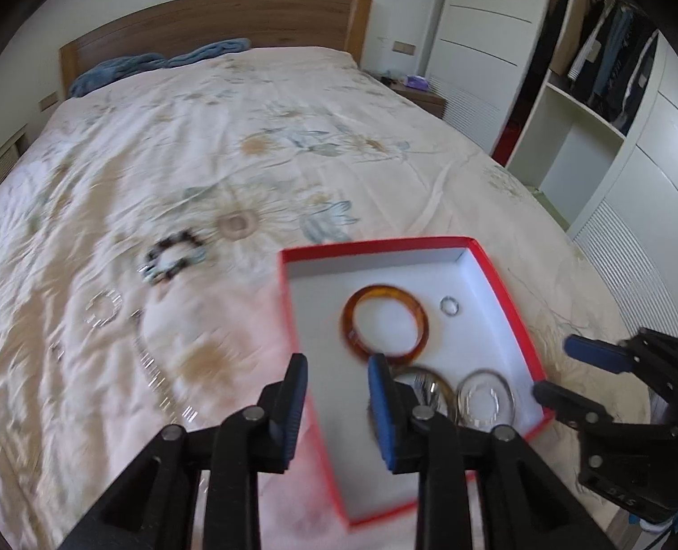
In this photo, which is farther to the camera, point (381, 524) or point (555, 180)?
point (555, 180)

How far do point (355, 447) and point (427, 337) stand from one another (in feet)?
0.361

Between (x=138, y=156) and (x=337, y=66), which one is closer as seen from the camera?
(x=138, y=156)

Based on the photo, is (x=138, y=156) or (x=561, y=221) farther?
(x=561, y=221)

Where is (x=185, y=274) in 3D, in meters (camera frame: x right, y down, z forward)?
(-0.141, -0.002, 0.226)

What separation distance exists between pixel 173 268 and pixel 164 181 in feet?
0.619

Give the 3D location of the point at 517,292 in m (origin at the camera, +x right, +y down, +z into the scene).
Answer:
(0.212, 0.019, 0.277)

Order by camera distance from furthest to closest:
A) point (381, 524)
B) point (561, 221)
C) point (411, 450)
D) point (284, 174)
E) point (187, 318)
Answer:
point (561, 221) → point (284, 174) → point (187, 318) → point (381, 524) → point (411, 450)

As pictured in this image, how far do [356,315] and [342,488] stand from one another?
0.140m

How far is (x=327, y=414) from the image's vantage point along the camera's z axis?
0.179 m

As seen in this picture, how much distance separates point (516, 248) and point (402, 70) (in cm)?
187.6

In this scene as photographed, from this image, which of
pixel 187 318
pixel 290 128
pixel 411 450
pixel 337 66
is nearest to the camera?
pixel 411 450

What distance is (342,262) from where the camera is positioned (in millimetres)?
242

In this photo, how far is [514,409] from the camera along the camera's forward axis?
198mm

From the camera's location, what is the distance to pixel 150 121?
18.44 inches

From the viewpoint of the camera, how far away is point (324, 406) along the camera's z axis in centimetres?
18.2

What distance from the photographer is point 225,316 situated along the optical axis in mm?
215

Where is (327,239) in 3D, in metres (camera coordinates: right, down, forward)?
(-0.011, -0.036, 0.279)

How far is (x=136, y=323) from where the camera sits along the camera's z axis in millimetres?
200

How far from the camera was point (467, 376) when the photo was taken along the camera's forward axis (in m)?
0.214

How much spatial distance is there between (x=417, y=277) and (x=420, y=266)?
0.051 feet

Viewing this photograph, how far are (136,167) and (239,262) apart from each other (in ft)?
1.012

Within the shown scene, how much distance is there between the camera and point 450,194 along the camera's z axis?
0.364 metres
